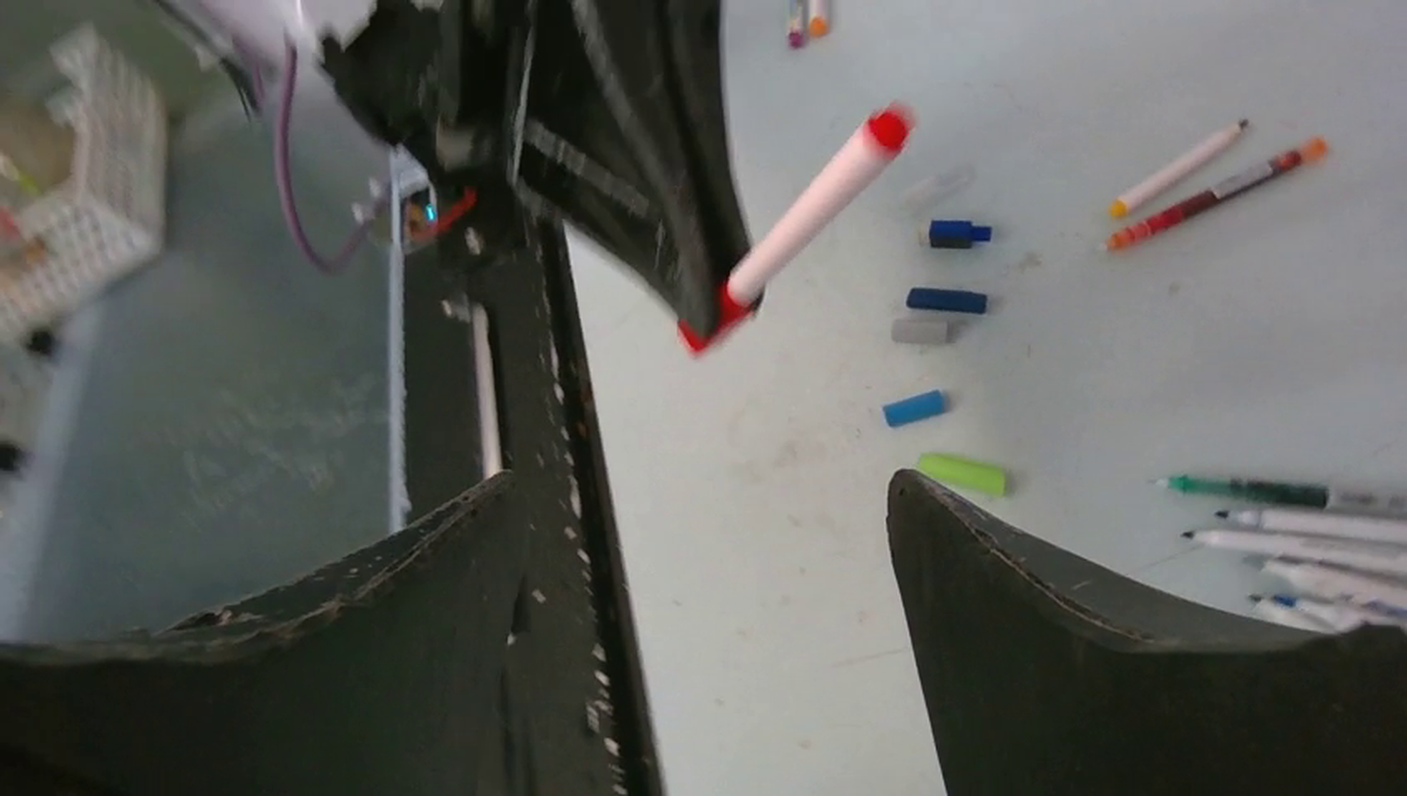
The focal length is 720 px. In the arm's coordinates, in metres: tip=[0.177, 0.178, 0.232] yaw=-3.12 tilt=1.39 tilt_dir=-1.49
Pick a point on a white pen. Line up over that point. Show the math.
White pen: at (1213, 145)
Where the gripper would land: (863, 650)
Offset right in the picture ≈ 0.217 m
Offset up in the picture ≈ 0.243 m
Picture right, in the arm's axes = (cos(yaw), sin(yaw)) = (cos(-3.12), sin(-3.12)) = (-1.000, -0.022)
Picture up, in the arm's axes = (-sin(yaw), cos(yaw)) = (0.022, -1.000)
Move = offset right * picture right + offset up * picture up = 0.217 * (-1.000, -0.022) + 0.243 * (0.022, -1.000) = (-0.212, -0.248) m
New position = tip + move = (0.177, 0.178) + (-0.212, -0.248) = (-0.035, -0.070) m
Distance to move = sqrt((-0.212)^2 + (-0.248)^2) = 0.326 m
Lined up before moving (within 0.02 m)? 0.326 >= 0.02, so no
